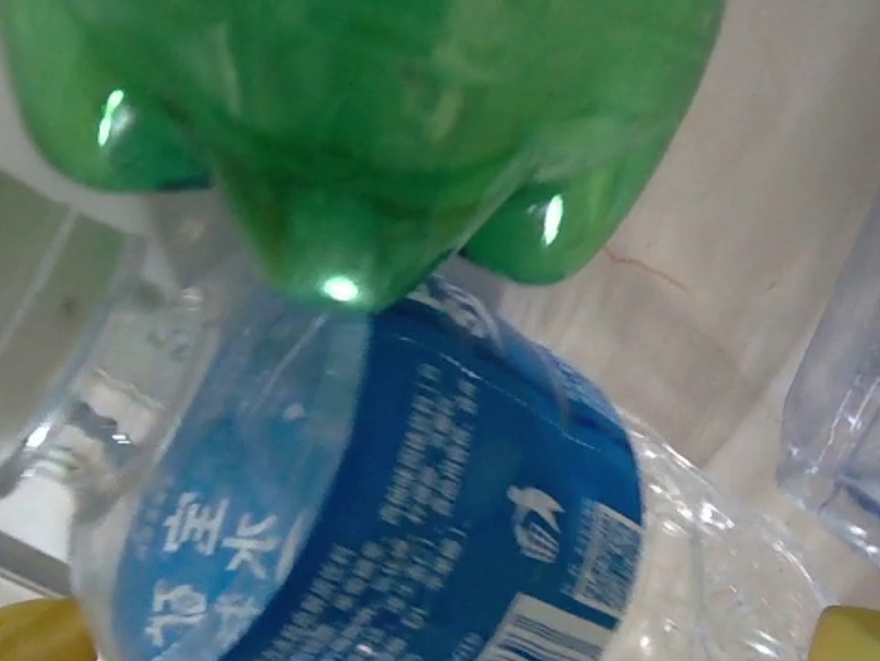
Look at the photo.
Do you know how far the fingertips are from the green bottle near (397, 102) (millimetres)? 67
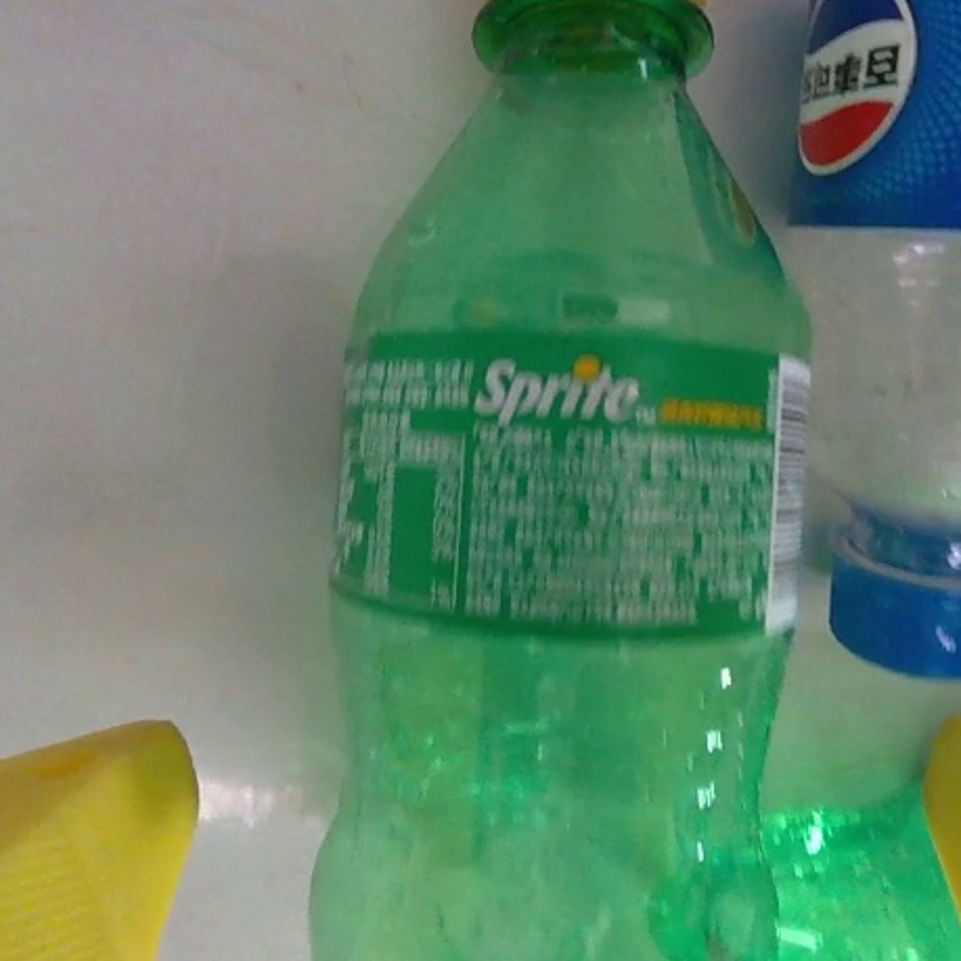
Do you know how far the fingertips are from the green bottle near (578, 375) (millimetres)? 44
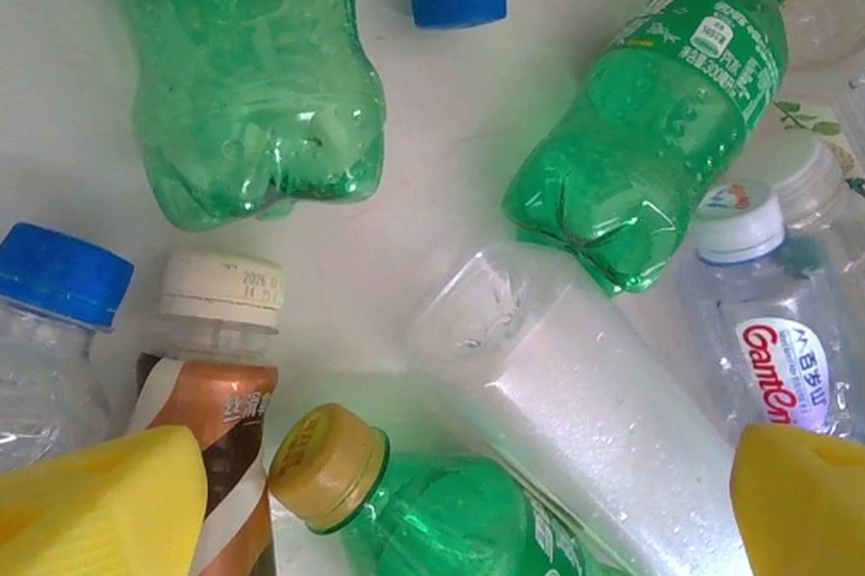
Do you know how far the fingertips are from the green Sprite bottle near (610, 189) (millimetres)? 127
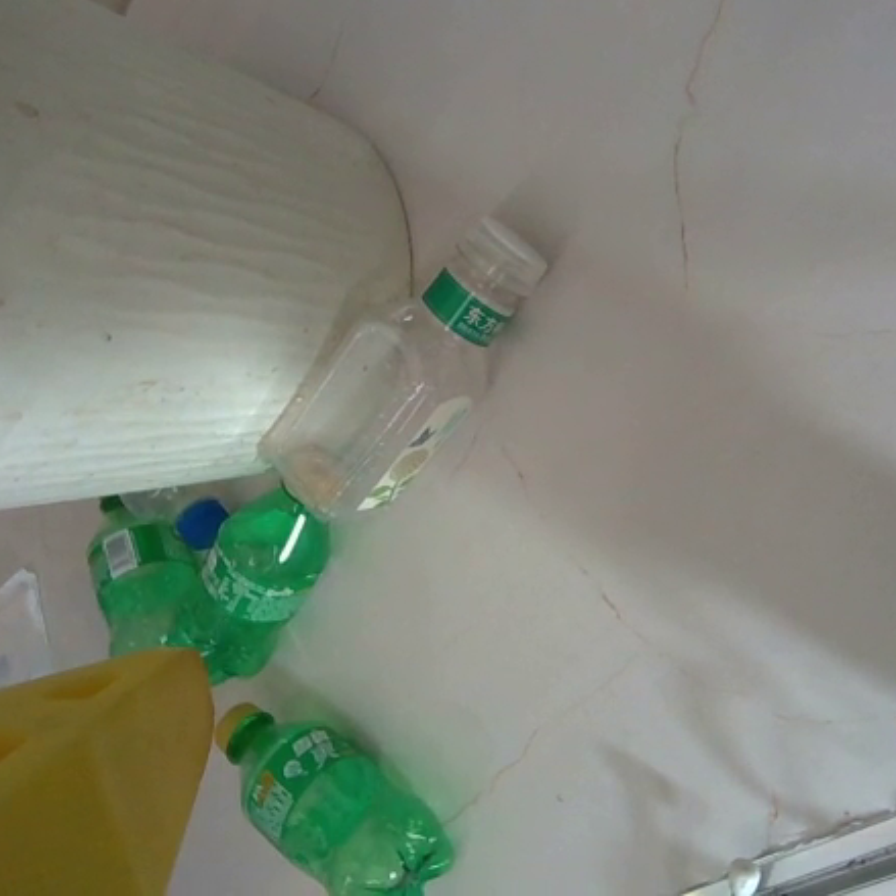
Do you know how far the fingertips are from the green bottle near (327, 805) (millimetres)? 367
